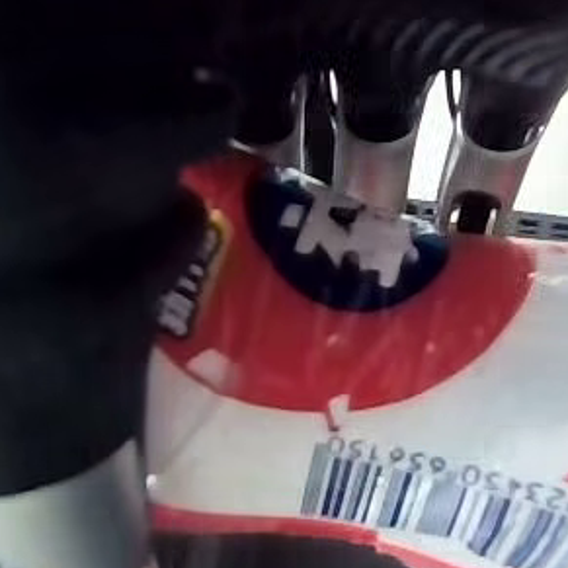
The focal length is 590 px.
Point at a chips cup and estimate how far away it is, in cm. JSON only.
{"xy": [492, 430], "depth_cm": 8.6}
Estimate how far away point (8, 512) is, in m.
0.065
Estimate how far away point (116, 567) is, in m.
0.077
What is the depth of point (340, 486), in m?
0.090
